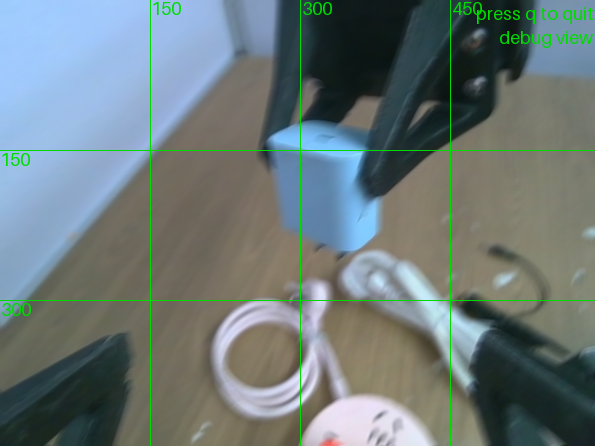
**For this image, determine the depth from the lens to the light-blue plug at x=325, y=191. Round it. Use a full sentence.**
The distance from the camera to the light-blue plug at x=325, y=191 is 5 inches.

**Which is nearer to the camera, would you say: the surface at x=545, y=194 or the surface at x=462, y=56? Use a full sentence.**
Of the surface at x=545, y=194 and the surface at x=462, y=56, the lower depth value goes to the surface at x=462, y=56.

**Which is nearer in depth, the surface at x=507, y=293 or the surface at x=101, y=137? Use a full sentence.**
Between the surface at x=507, y=293 and the surface at x=101, y=137, the one closer to the camera is the surface at x=507, y=293.

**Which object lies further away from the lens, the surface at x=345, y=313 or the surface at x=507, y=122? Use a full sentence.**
Seen from the camera, of the surface at x=345, y=313 and the surface at x=507, y=122 the further one is the surface at x=507, y=122.

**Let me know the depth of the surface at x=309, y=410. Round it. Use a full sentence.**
In this image, the depth of the surface at x=309, y=410 is roughly 12 inches.

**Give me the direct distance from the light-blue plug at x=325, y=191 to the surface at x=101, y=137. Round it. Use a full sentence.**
The actual distance between the light-blue plug at x=325, y=191 and the surface at x=101, y=137 is close to 19 inches.

